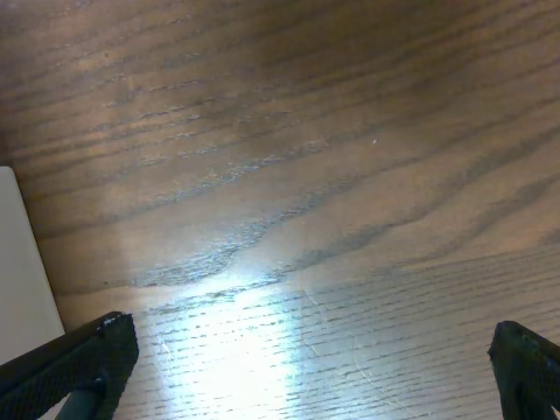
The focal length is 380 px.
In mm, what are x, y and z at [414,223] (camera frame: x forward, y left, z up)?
(166, -61, -6)

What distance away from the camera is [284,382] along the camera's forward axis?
188 mm

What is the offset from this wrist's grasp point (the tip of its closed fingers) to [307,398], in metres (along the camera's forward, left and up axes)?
(0.094, -0.006, -0.060)

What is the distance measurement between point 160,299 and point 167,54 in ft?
0.36

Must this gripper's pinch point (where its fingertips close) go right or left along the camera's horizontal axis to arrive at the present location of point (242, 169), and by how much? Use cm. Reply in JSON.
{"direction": "left", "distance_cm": 2.4}

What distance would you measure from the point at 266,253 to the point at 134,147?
75mm

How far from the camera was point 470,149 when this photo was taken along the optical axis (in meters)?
0.16

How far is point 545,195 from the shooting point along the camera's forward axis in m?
0.16

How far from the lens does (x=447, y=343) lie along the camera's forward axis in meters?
0.18

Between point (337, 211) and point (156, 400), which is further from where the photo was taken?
point (156, 400)

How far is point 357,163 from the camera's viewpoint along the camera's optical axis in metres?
0.16

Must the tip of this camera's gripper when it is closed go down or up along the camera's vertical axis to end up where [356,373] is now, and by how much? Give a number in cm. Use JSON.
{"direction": "down", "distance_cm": 4.6}

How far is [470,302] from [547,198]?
0.06 m

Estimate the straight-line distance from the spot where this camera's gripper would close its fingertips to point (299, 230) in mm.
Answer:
81

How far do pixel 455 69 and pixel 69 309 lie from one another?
0.21 m

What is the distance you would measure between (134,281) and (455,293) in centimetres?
15.1

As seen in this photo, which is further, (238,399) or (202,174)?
(238,399)

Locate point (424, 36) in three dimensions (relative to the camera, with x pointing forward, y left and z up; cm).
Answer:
(15.0, -5.9, 7.1)

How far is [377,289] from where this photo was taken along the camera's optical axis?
17.4 centimetres

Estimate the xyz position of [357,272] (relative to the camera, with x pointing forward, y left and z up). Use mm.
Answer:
(173, -36, -29)

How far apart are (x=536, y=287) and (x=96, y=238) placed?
0.20 meters

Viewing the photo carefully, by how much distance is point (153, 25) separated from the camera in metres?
0.16

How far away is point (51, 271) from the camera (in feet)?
0.61

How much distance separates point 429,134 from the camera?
0.515 ft

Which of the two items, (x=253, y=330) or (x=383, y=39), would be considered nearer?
(x=383, y=39)
